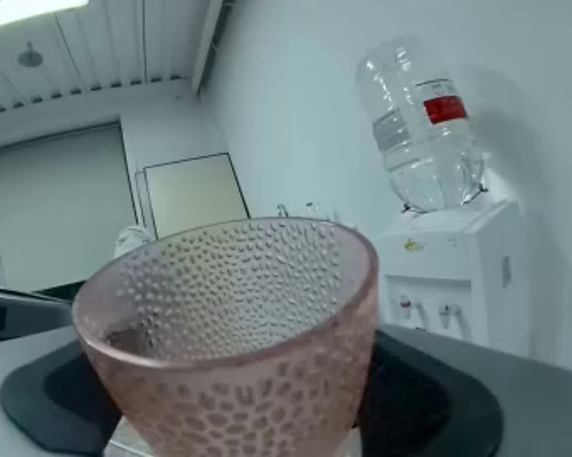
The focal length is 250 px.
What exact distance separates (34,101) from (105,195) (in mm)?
1374

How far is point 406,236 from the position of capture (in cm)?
59.3

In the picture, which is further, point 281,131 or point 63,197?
point 63,197

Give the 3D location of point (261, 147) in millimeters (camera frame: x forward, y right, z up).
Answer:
(1724, -163, 574)

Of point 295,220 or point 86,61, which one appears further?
point 86,61

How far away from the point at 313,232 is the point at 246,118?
75.67 inches

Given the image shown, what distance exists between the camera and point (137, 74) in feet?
6.65

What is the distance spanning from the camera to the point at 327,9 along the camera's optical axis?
0.93 m

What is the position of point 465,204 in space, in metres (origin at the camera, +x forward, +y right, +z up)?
(0.580, 0.442, 0.048)

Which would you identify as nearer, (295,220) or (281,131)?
(295,220)

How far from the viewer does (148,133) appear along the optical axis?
212.7cm

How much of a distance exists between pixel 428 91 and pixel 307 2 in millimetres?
931

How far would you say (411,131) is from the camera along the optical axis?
0.59m

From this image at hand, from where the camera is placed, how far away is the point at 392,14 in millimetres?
721

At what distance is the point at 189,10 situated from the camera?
1585mm

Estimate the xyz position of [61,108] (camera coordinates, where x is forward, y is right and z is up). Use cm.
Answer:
(177.8, -226.4, 119.1)

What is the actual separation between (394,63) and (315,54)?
67.2cm

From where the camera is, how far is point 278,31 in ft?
4.03

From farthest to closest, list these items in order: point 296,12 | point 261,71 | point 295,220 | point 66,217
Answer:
point 66,217 > point 261,71 > point 296,12 > point 295,220

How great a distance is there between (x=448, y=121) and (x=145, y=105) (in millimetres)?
2630

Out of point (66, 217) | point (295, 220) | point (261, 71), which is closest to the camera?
point (295, 220)

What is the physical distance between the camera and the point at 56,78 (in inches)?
60.70

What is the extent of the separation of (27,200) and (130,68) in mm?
1701
